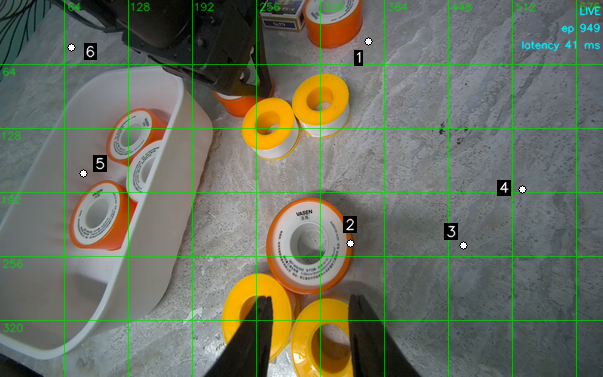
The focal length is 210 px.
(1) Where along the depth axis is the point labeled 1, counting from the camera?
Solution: 24.5 centimeters
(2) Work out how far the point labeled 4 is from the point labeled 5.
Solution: 44.0 centimeters
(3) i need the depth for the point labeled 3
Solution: 16.2 centimeters
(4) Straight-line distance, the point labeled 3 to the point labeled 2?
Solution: 8.7 centimeters
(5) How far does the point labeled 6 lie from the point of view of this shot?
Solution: 38.1 centimeters
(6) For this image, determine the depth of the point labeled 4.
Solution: 16.4 centimeters
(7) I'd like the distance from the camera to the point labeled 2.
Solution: 15.8 centimeters
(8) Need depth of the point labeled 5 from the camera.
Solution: 25.0 centimeters
